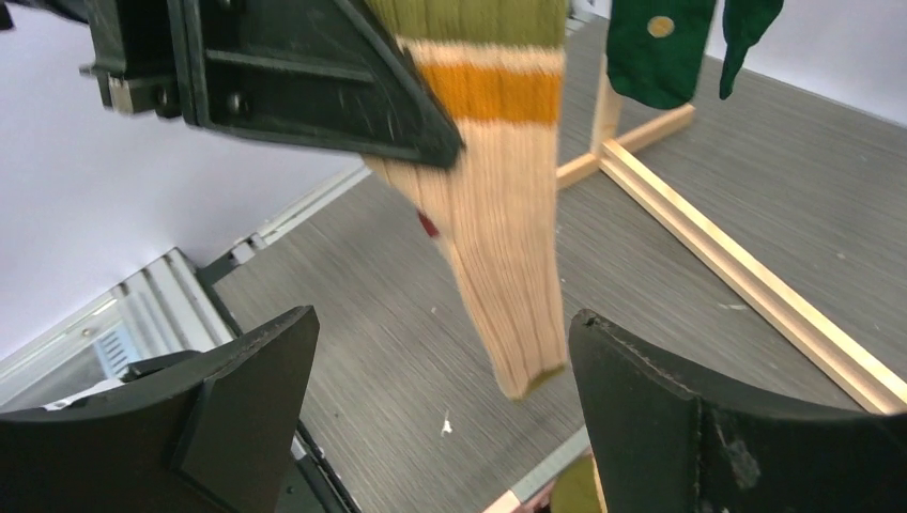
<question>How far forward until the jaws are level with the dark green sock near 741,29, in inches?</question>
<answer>11.5 in ahead.</answer>
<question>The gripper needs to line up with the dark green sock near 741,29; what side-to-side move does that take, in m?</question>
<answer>Best guess: 0.237 m right.</answer>
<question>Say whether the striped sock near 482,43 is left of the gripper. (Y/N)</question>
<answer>N.</answer>
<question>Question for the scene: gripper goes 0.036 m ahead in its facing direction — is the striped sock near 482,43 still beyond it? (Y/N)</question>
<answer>Y.</answer>
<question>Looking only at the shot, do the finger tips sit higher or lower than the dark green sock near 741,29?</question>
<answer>In the shot, the finger tips appear lower than the dark green sock near 741,29.</answer>
